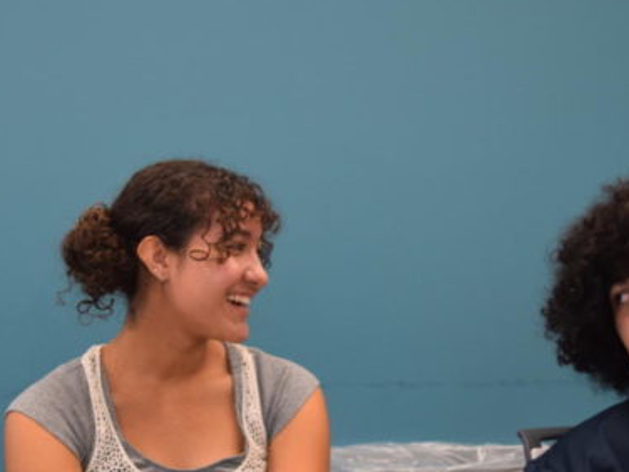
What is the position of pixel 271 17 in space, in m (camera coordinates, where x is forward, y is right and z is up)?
(2.90, -0.09, 0.47)

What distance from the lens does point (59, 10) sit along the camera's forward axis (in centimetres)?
274

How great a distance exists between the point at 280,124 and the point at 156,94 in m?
0.28

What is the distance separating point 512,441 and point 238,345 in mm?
983

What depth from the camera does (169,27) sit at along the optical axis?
9.27 feet

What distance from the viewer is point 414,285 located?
2.98 metres

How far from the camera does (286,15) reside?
9.54 feet

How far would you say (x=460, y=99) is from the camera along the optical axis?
3.03 m

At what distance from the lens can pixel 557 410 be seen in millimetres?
3096

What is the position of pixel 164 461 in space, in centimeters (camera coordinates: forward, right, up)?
(207, -24, -36)

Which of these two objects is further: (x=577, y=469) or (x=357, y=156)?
(x=357, y=156)

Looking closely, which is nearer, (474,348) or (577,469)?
(577,469)

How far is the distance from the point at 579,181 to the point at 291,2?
78 cm

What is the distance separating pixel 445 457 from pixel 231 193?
98 centimetres

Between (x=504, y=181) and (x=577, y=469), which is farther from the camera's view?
(x=504, y=181)

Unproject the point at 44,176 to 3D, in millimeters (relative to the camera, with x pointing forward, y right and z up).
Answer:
(2718, -561, 125)

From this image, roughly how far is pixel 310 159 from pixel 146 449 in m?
1.01

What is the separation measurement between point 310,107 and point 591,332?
971 mm

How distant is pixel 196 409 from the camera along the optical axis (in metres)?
2.15

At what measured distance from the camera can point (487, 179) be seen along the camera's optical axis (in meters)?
3.05

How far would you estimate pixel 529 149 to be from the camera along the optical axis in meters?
3.08
